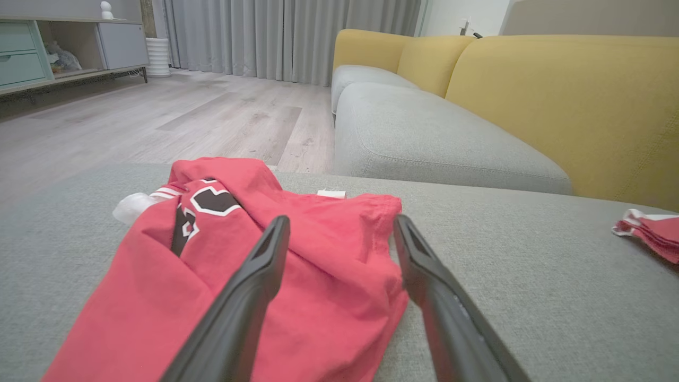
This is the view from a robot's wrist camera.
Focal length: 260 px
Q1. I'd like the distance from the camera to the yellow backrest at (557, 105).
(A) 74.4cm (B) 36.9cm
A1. (A) 74.4cm

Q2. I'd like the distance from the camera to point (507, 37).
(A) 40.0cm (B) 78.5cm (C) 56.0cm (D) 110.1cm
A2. (D) 110.1cm

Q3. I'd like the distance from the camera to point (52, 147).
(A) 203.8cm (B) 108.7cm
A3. (B) 108.7cm

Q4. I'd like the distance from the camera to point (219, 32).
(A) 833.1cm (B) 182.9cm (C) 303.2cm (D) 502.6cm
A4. (C) 303.2cm

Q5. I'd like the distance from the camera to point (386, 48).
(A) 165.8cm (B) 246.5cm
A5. (B) 246.5cm

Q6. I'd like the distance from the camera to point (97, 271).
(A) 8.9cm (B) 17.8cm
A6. (B) 17.8cm

